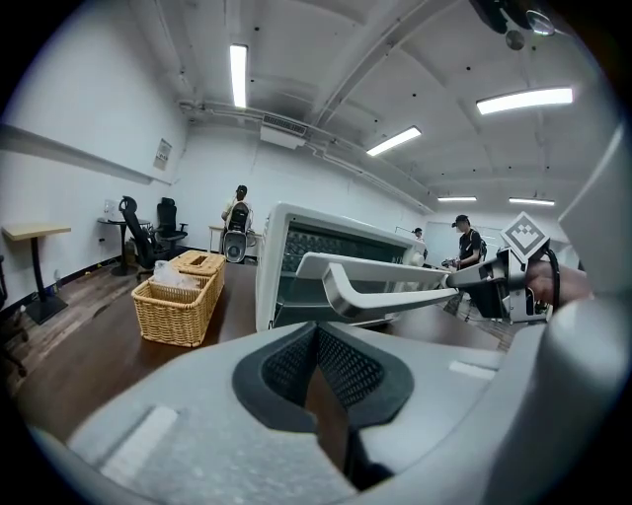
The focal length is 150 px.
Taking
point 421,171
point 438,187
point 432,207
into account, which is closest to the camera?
point 421,171

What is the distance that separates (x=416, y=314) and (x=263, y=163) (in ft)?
12.898

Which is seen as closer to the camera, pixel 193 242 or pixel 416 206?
pixel 193 242

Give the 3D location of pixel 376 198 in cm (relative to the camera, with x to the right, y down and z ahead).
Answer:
(197.7, -169.4, 446.6)

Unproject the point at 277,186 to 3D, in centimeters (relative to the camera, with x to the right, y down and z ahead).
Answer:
(-90.9, -156.6, 340.5)

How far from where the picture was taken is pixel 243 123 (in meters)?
2.687

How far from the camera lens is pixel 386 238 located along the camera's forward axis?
0.312 meters

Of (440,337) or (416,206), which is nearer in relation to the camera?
(440,337)

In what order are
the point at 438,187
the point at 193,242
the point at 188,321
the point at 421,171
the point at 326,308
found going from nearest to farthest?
the point at 188,321
the point at 326,308
the point at 193,242
the point at 421,171
the point at 438,187

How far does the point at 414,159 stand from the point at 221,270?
514.6cm

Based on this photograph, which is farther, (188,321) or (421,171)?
(421,171)

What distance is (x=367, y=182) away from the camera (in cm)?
424.6

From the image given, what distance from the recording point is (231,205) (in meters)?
2.010

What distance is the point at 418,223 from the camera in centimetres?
540.2

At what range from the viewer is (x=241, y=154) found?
294.7 centimetres

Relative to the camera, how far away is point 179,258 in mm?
323

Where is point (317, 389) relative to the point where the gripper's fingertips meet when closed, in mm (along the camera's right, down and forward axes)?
(-5, 166, 76)

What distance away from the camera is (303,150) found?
3427 millimetres

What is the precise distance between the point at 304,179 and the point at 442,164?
397.5 cm

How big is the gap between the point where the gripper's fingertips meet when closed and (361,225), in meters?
0.215

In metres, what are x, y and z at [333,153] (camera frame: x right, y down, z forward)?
(0.465, -2.551, 3.461)

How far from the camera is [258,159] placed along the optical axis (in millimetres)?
3108

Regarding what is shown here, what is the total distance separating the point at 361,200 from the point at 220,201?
382.8 centimetres

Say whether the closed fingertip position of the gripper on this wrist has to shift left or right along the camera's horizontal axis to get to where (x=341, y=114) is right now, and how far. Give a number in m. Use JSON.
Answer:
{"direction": "right", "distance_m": 0.554}

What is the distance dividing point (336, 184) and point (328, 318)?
4.138 m

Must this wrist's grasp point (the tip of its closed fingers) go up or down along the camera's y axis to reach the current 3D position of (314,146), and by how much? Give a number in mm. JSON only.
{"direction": "up", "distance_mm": 2479}

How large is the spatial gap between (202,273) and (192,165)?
4.030 m
